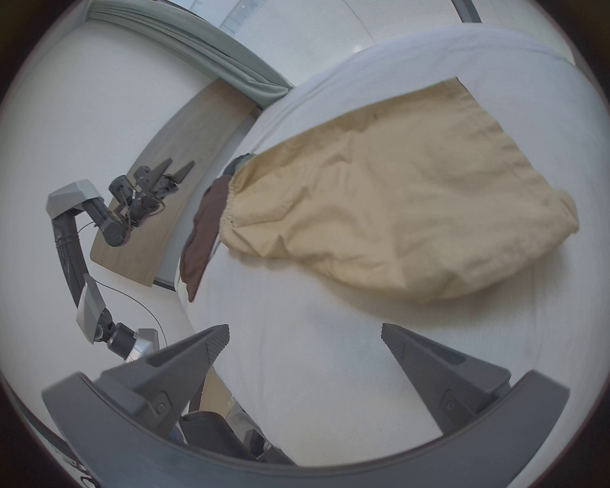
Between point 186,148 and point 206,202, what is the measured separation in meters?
0.616

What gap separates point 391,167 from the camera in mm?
160

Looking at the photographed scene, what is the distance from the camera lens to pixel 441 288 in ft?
0.281

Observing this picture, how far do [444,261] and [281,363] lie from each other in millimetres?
182

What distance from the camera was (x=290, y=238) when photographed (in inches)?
7.52

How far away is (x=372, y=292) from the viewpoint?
117mm

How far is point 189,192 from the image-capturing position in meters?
0.812

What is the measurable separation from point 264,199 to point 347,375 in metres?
0.265

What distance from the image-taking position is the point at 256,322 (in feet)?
0.681

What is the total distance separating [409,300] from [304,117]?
526 millimetres

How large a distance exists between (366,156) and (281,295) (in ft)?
0.679

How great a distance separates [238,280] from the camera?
28.1 cm

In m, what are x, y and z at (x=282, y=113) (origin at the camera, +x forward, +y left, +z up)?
(0.628, 0.097, 0.600)

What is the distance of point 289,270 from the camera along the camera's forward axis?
207 mm

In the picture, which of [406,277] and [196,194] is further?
[196,194]

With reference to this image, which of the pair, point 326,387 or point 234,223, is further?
point 234,223

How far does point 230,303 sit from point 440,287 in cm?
29.6

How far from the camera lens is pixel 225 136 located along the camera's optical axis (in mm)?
935

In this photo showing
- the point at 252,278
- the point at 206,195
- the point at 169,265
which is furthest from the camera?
the point at 169,265

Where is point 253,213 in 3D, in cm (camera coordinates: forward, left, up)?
(26.1, 8.2, 5.2)

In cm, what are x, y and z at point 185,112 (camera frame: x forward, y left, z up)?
(73.0, 75.2, 84.4)

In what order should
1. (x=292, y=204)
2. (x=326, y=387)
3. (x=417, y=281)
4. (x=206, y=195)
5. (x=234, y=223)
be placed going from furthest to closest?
(x=206, y=195) > (x=234, y=223) > (x=292, y=204) > (x=326, y=387) > (x=417, y=281)

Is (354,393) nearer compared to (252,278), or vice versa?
(354,393)
